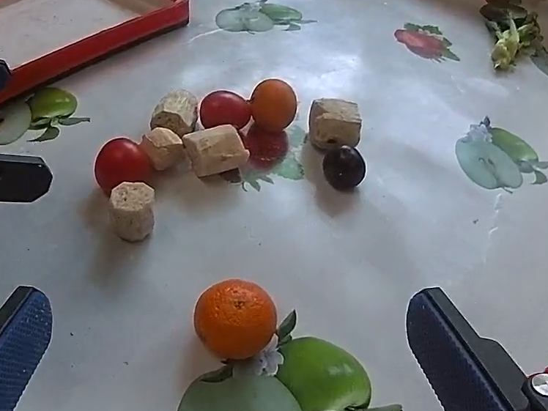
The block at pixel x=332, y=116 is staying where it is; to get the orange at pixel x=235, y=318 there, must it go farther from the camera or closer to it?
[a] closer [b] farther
b
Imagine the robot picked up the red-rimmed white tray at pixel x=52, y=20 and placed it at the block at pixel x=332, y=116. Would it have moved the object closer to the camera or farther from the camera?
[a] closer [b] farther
a
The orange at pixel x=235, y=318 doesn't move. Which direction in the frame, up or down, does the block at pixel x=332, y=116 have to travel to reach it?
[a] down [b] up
a
